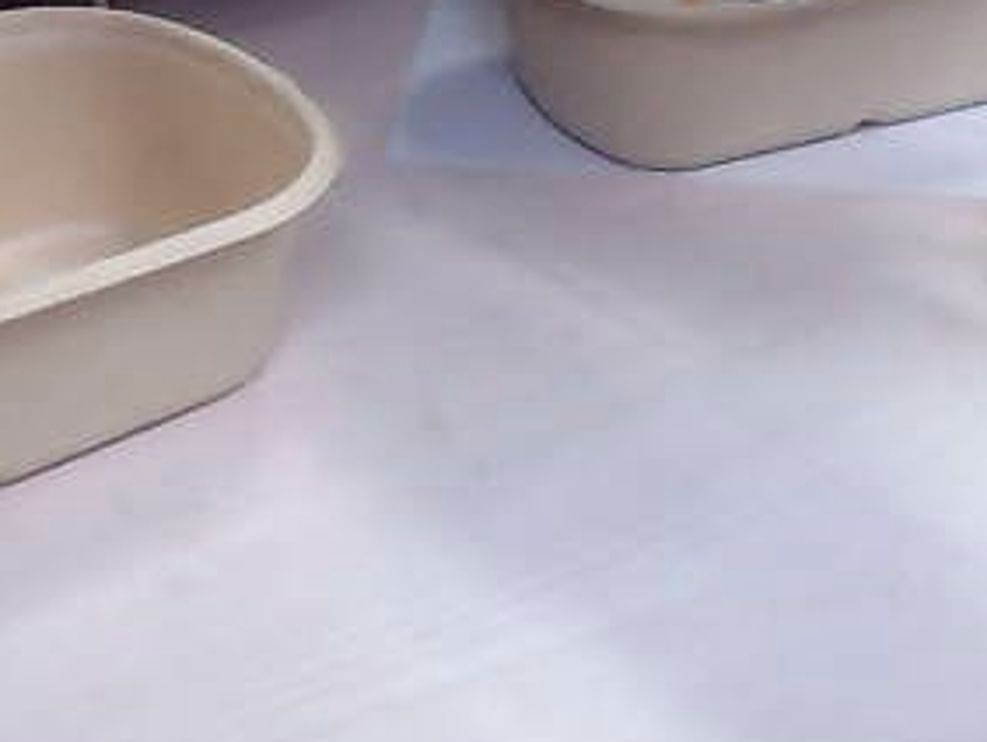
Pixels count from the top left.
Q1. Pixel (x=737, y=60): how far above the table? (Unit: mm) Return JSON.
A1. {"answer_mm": 35}

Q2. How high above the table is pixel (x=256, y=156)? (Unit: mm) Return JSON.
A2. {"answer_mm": 31}

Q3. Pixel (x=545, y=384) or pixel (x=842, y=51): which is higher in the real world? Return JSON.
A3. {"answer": "pixel (x=842, y=51)"}

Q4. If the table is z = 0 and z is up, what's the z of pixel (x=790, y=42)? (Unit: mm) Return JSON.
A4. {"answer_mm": 38}

